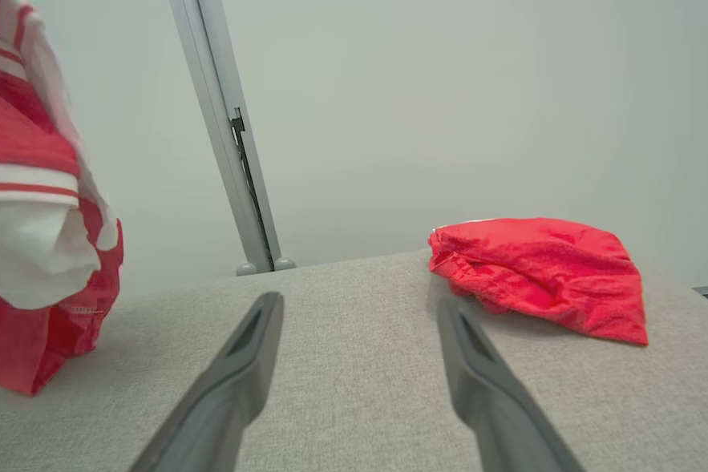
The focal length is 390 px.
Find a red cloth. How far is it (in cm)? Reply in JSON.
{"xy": [543, 267], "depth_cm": 27.2}
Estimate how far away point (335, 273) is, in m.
0.395
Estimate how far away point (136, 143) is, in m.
0.590
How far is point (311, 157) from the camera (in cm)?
61.7
